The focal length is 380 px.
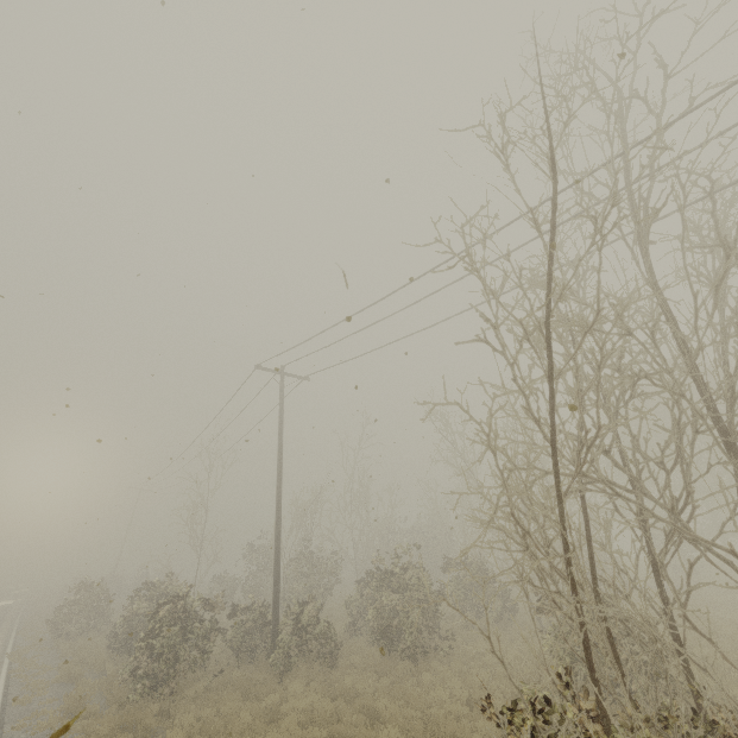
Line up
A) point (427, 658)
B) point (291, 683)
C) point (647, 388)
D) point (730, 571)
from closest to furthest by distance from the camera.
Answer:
point (291, 683) → point (427, 658) → point (730, 571) → point (647, 388)

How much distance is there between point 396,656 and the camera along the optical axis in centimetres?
1432

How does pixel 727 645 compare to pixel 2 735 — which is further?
pixel 727 645

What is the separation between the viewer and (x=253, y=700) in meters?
10.6

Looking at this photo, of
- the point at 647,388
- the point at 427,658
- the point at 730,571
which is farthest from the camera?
the point at 647,388

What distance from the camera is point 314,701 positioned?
10.3 m

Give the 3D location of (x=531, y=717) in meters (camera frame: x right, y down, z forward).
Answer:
(1.82, 3.90, 4.21)

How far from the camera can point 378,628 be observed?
14.3 metres

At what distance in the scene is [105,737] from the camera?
372 inches

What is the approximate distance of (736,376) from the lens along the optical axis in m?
5.45

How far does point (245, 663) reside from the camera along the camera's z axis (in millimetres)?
14936

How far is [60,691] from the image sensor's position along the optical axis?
45.6ft

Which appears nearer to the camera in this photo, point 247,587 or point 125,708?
point 125,708

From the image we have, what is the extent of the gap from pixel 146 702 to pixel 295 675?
175 inches

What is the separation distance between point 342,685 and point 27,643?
24005 mm

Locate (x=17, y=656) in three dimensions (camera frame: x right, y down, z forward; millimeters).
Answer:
(-17753, 14566, 18944)

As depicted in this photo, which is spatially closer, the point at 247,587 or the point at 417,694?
the point at 417,694

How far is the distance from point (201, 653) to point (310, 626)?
369 cm

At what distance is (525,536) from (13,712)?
57.9 feet

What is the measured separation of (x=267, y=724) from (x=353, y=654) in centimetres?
516

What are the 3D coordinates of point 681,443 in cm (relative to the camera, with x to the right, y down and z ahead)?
(487, 118, 594)

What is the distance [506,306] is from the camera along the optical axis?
882 cm

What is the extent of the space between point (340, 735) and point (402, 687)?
2.43 m
